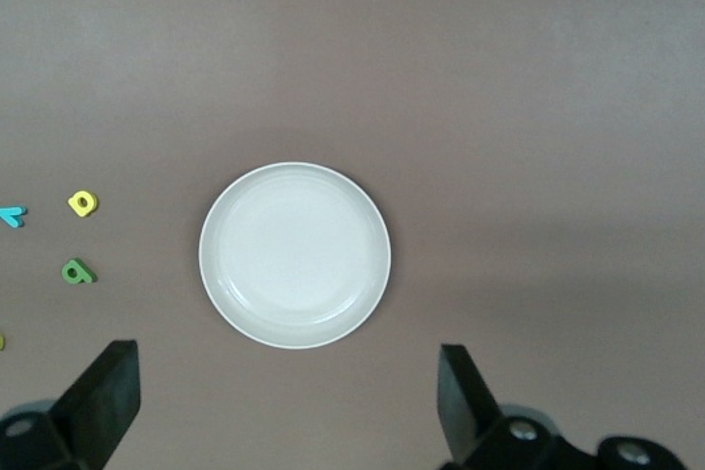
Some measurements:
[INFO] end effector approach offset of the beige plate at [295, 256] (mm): 377
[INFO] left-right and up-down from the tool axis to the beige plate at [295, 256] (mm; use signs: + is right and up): (-20, -77)
